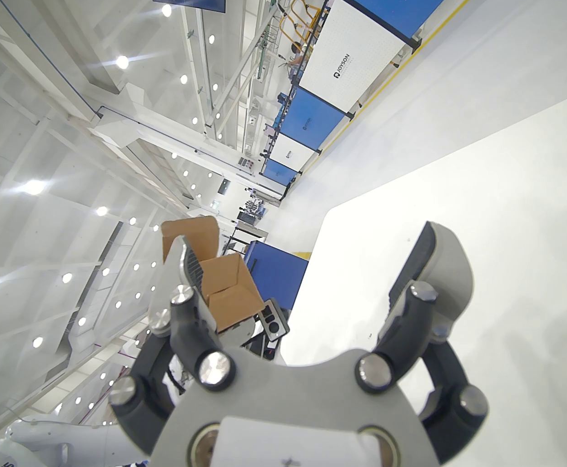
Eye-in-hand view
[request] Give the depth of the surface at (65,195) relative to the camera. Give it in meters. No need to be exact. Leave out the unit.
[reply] 3.7
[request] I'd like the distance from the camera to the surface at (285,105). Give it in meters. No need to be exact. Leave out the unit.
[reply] 4.1
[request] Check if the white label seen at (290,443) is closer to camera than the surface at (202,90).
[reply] Yes
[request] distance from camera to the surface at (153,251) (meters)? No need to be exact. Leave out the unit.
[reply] 6.7
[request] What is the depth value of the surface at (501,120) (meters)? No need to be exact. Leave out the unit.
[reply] 1.1
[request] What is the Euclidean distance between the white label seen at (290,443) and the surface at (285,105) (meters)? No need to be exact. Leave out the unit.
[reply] 4.8
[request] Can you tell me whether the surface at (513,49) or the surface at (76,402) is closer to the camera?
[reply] surface at (513,49)
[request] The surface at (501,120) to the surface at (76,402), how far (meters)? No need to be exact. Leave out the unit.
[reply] 7.9
